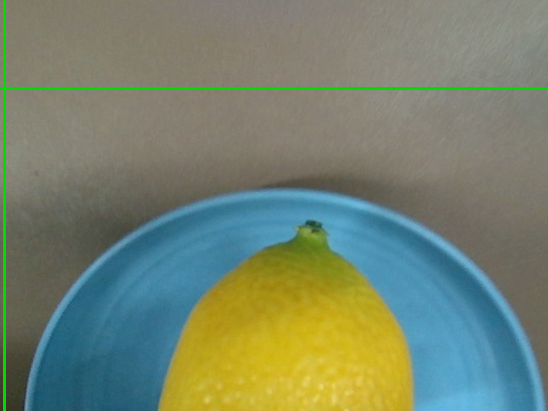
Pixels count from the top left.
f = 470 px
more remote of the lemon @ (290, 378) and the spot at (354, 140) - the spot at (354, 140)
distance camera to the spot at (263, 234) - 0.176 m
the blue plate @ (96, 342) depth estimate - 0.186 m
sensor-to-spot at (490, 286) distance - 0.157 m
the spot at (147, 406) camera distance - 0.197 m
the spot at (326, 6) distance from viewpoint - 0.178 m
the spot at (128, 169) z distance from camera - 0.194 m
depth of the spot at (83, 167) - 0.196 m
